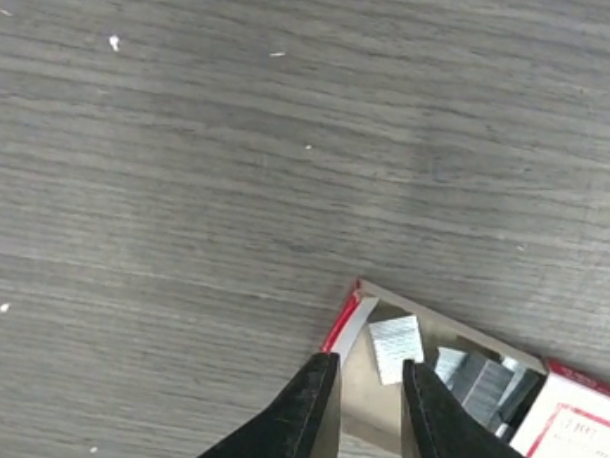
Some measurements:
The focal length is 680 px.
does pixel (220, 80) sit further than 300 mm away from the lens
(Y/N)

N

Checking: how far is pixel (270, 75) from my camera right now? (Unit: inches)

Roughly 6.4 in from the viewpoint.

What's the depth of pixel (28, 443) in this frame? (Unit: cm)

Close to 19.1 cm.

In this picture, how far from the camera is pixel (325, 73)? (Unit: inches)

Approximately 6.3 in.

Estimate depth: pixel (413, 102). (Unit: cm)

Estimated at 16.0 cm.

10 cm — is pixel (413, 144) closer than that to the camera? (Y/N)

N

